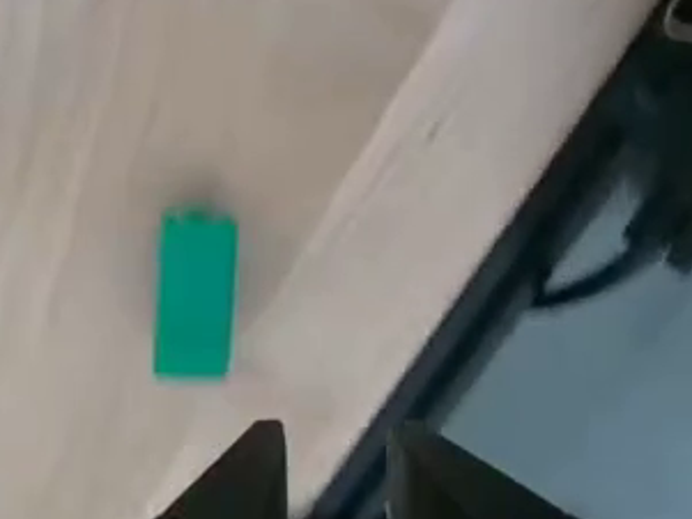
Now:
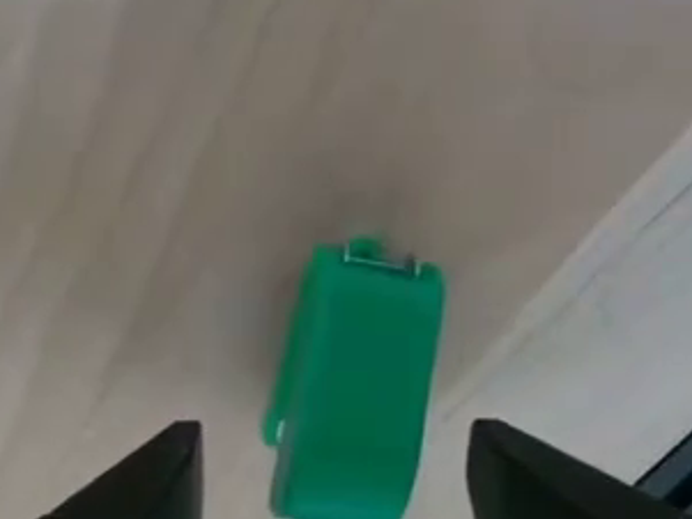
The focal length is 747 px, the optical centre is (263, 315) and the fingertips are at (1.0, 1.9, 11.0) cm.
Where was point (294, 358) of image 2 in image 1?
[163, 280]
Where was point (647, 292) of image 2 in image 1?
[387, 221]
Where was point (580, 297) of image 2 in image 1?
[346, 225]
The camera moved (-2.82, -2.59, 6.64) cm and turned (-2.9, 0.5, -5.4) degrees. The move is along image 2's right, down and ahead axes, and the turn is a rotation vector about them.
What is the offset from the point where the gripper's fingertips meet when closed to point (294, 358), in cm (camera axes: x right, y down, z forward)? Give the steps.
In image 1: (163, 280)
Lens distortion: small
Without the rotation = (163, 280) rotated by (2.9, -0.5, 5.4) degrees = (161, 232)
Parallax in x = 161 − 294 = -133 px
Pixels from centre = 161 − 263 = -102 px
Depth = (focal length × move right − pixels from centre × move ahead) ÷ parallax = (747 × (-2.82) − (-102) × 6.64) ÷ (-133) = (-2106.54 − (-677.28)) ÷ (-133) = -1429.26 ÷ (-133) = 10.7 cm
Right of the camera = (x − centre x) × depth ÷ focal length = (294 − 263) × 10.7 ÷ 747 = 0.4 cm
Down from the camera = (y − centre y) × depth ÷ focal length = (358 − 315) × 10.7 ÷ 747 = 0.6 cm
Offset = (right, down, depth) − fingertips = (0.4, 0.6, 10.7) − (1.0, 1.9, 11.0) = (-0.6, -1.3, -0.3) cm
Between the fingers? maybe
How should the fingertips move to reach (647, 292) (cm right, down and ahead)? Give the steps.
In image 1: (387, 221)
Lens distortion: small
Without the rotation = (387, 221) rotated by (2.9, -0.5, 5.4) degrees = (391, 194)
Parallax in x = 391 − 647 = -256 px
Pixels from centre = 391 − 263 = 128 px
Depth = (focal length × move right − pixels from centre × move ahead) ÷ parallax = (747 × (-2.82) − 128 × 6.64) ÷ (-256) = (-2106.54 − 849.92) ÷ (-256) = -2956.46 ÷ (-256) = 11.5 cm
Right of the camera = (x − centre x) × depth ÷ focal length = (647 − 263) × 11.5 ÷ 747 = 5.9 cm
Down from the camera = (y − centre y) × depth ÷ focal length = (292 − 315) × 11.5 ÷ 747 = -0.4 cm
Offset = (right, down, depth) − fingertips = (5.9, -0.4, 11.5) − (1.0, 1.9, 11.0) = (4.9, -2.3, 0.5) cm
Between the fingers? no
